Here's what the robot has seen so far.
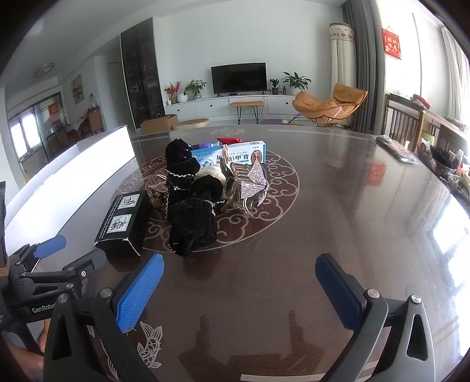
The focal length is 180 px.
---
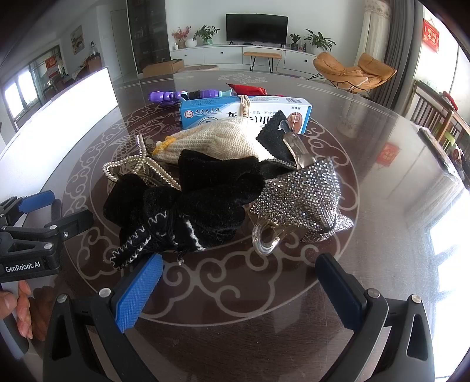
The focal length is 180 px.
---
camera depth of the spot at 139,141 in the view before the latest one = 61 cm
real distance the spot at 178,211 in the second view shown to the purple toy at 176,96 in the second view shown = 21 cm
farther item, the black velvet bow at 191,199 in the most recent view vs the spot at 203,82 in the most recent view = the spot at 203,82 in the most recent view
